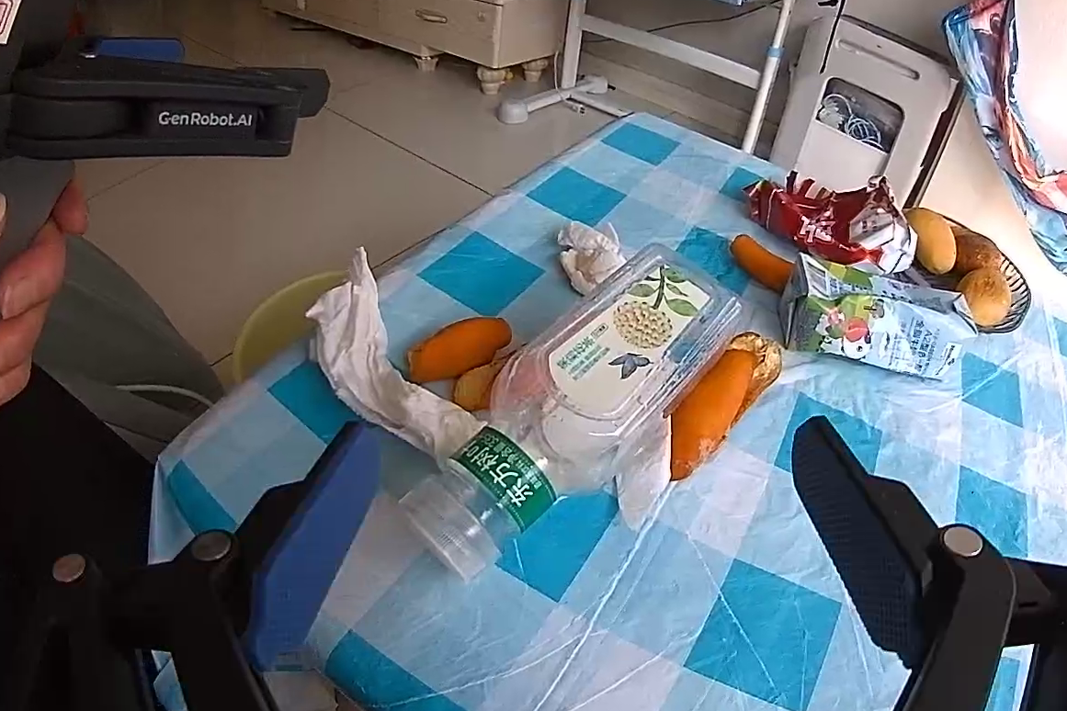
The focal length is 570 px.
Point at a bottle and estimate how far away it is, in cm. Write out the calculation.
Pixel: (577, 400)
Endpoints: (522, 348), (619, 466)
Span in pixels = sqrt((619 - 522)^2 + (466 - 348)^2) = 153 px
True span: about 5.7 cm
Depth = focal length * true span / span in pixels = 570 * 5.7 / 153 = 21.2 cm
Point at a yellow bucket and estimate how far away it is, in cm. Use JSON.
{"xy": [276, 321], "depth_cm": 52.3}
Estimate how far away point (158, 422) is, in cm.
35.8
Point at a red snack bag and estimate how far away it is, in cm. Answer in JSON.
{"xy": [863, 231], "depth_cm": 36.3}
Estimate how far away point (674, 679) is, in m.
0.168
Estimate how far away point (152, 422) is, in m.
0.350
